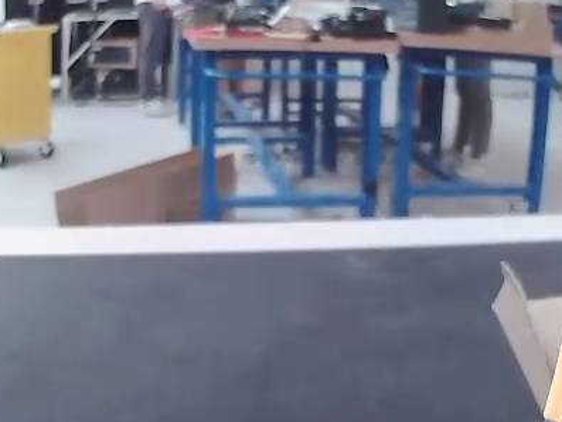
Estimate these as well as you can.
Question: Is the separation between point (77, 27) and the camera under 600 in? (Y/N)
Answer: Y

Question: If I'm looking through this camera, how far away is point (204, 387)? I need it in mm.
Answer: about 655 mm

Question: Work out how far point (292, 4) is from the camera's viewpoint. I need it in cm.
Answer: about 340.4 cm

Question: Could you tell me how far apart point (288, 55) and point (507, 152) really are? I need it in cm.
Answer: about 258.9 cm

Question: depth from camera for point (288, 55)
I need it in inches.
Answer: about 123.2 in

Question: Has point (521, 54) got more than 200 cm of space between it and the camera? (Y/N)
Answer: Y

